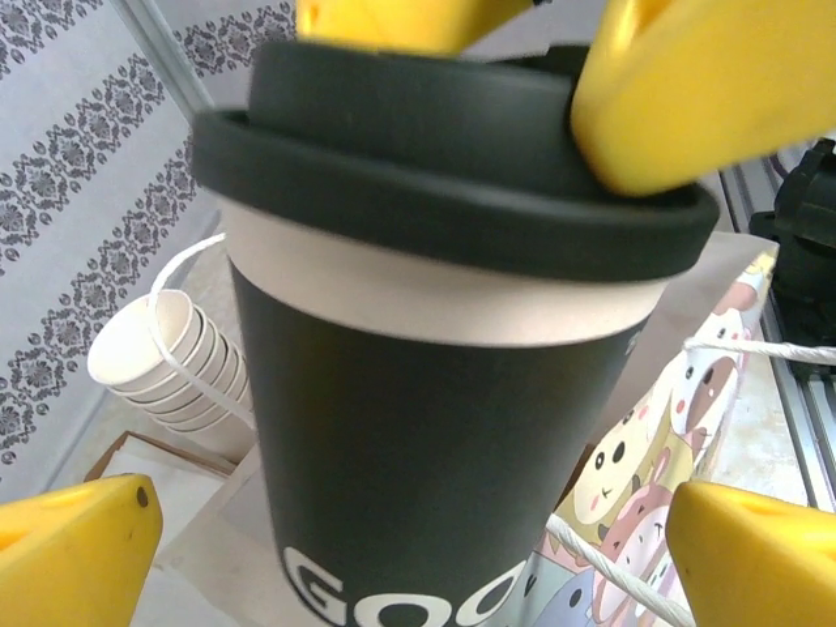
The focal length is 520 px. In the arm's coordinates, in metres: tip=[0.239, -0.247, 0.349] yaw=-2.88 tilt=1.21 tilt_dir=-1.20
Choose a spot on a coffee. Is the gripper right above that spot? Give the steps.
Coffee: at (431, 431)
Where the gripper would land: (413, 505)
Gap right in the image ≈ 0.010 m
Gap up in the image ≈ -0.002 m
Image right, in the arm's axes = (cos(yaw), sin(yaw)) = (cos(-2.88), sin(-2.88)) = (-0.966, -0.259)
Image up, in the arm's axes = (-sin(yaw), cos(yaw)) = (0.259, -0.966)
Move = gap right × image right + gap up × image up = 0.010 × (-0.966, -0.259) + (-0.002) × (0.259, -0.966) = (-0.010, -0.001) m
New position = tip + move = (0.239, -0.247) + (-0.010, -0.001) = (0.229, -0.248) m
Distance to move = √((-0.010)² + (-0.001)²) = 0.010 m
Lined up (within 0.02 m)? 0.010 < 0.02, so yes
